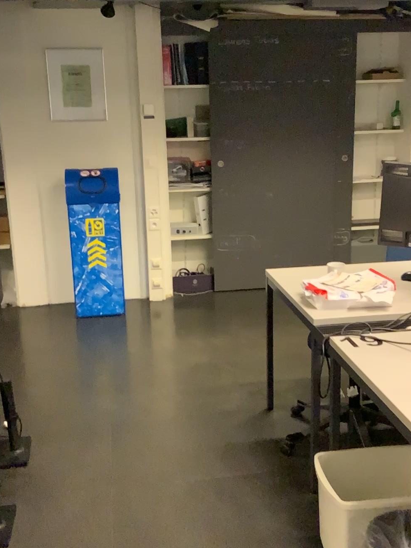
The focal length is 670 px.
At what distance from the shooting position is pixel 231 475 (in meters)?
2.82

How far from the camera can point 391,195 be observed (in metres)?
2.79

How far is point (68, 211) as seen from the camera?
4815 mm

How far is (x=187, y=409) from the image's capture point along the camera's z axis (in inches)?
135

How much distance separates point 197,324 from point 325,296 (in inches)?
89.1

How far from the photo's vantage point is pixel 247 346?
434cm

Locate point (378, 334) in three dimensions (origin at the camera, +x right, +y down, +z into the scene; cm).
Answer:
(62, 21, 236)

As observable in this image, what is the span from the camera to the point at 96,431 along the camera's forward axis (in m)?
3.23

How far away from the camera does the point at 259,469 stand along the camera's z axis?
113 inches

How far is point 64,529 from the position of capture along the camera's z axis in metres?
2.49

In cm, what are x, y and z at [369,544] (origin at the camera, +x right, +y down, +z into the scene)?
(47, 77, 191)

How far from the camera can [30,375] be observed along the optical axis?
13.0 ft

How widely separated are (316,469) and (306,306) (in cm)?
61

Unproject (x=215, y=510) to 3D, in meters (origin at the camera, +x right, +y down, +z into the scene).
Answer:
(0.04, 0.90, 2.57)
